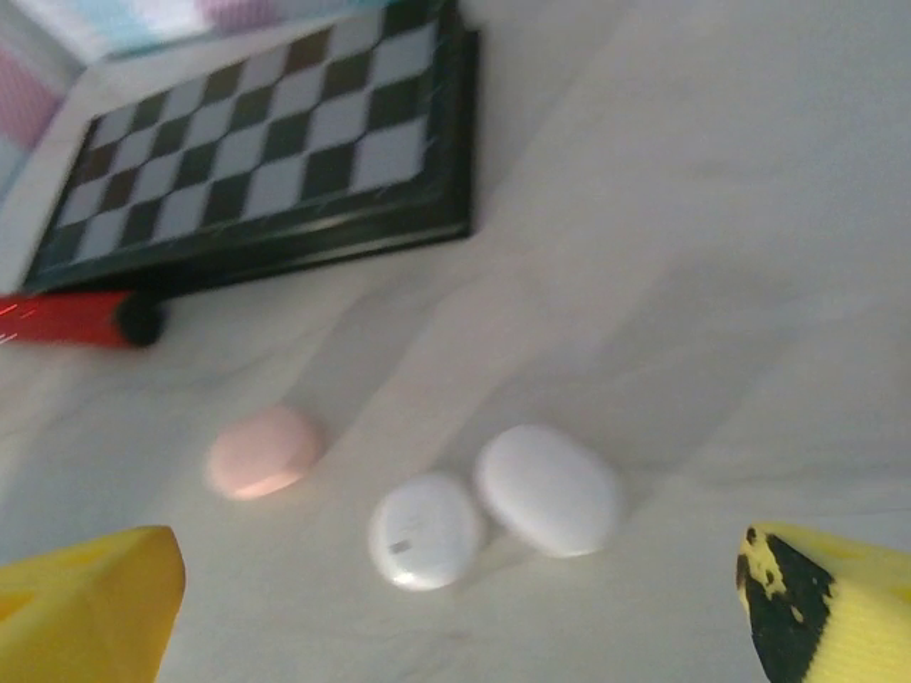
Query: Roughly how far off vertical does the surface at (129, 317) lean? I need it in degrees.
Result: about 1 degree
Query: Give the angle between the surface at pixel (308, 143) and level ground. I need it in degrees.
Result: about 1 degree
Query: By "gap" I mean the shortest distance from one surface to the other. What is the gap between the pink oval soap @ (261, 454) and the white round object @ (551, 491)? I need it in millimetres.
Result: about 98 mm
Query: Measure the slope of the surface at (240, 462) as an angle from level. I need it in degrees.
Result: about 7 degrees
